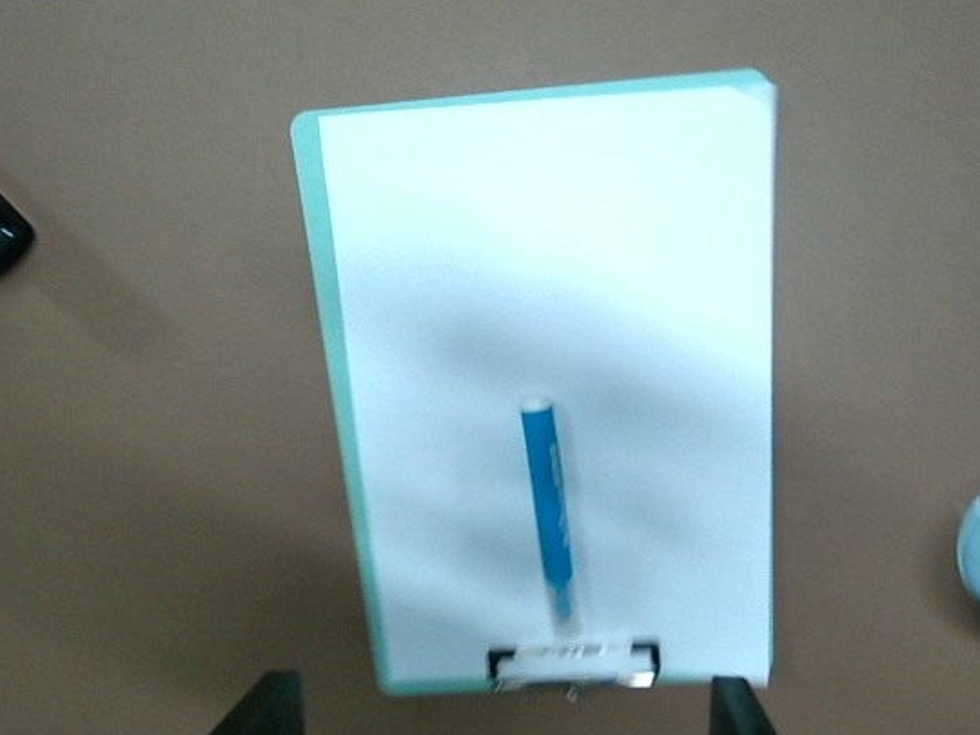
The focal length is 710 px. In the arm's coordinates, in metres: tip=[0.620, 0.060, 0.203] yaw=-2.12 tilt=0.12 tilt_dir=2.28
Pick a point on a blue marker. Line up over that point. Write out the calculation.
Blue marker: pixel (538, 416)
Spot straight below the gripper: (548, 469)
Offset right in the picture: about -0.004 m
Offset up in the picture: about 0.028 m
Picture right, in the arm's axes = (cos(yaw), sin(yaw)) = (cos(-2.12), sin(-2.12)) = (-0.522, -0.853)
Picture up, in the arm's axes = (-sin(yaw), cos(yaw)) = (0.853, -0.522)
Move = offset right * picture right + offset up * picture up = -0.004 * (-0.522, -0.853) + 0.028 * (0.853, -0.522) = (0.026, -0.011) m
New position = tip + move = (0.620, 0.060) + (0.026, -0.011) = (0.646, 0.049) m
Distance to move = sqrt(0.026^2 + (-0.011)^2) = 0.028 m
Lined up before the move (within 0.02 m)? 0.028 >= 0.02, so no
